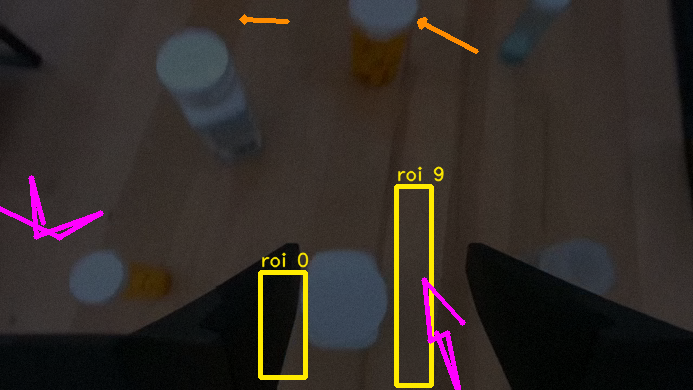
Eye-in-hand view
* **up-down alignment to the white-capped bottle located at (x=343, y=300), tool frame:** 4.0 cm down
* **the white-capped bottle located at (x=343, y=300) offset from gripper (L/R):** 1.3 cm left
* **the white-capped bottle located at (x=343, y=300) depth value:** 15.6 cm
